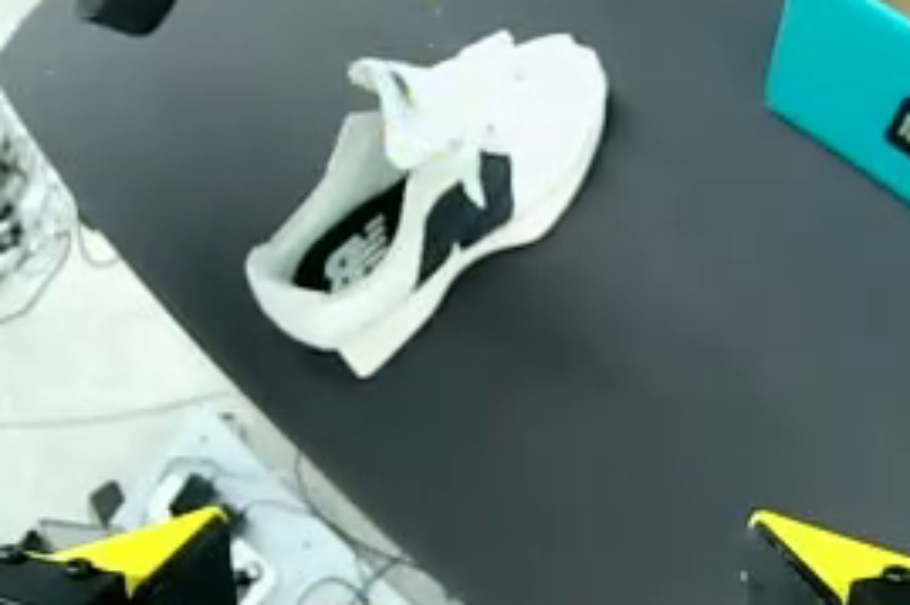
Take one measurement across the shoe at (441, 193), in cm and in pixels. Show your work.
Physical span ≈ 14.7 cm
Opposite edges: (340, 138), (530, 242)
Span in the image = √((530 - 340)² + (242 - 138)²) = 217 px
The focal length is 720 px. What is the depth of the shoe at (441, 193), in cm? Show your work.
Distance from the camera = focal length × physical span / span in the image = 720 × 14.7 / 217 = 48.8 cm
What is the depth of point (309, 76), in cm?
59.8
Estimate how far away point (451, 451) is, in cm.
46.4
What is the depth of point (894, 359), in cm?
43.0
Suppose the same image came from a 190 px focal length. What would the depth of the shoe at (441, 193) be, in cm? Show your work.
Distance from the camera = focal length × physical span / span in the image = 190 × 14.7 / 217 = 12.9 cm
